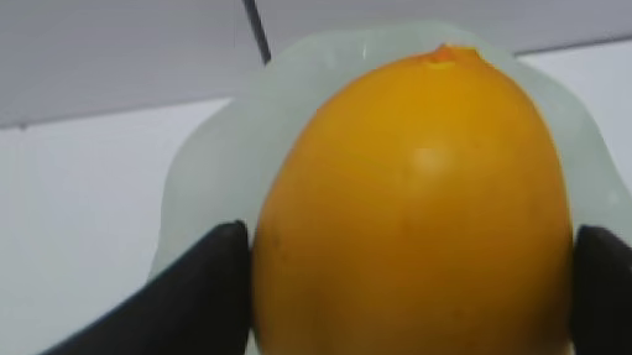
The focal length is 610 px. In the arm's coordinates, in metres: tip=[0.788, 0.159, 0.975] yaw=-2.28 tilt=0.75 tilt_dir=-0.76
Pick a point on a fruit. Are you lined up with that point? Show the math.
Fruit: at (413, 243)
Going straight down, the gripper lands at: (409, 287)
Gap right in the picture ~ -0.001 m
Gap up in the picture ~ 0.004 m
Picture right, in the arm's axes = (cos(yaw), sin(yaw)) = (cos(-2.28), sin(-2.28)) = (-0.651, -0.759)
Picture up, in the arm's axes = (-sin(yaw), cos(yaw)) = (0.759, -0.651)
Move = gap right * picture right + gap up * picture up = -0.001 * (-0.651, -0.759) + 0.004 * (0.759, -0.651) = (0.004, -0.002) m
Target = tip + move = (0.788, 0.159) + (0.004, -0.002) = (0.792, 0.157) m
Distance to move = sqrt(0.004**2 + (-0.002)**2) = 0.004 m
Lined up (within 0.02 m)? 0.004 < 0.02, so yes
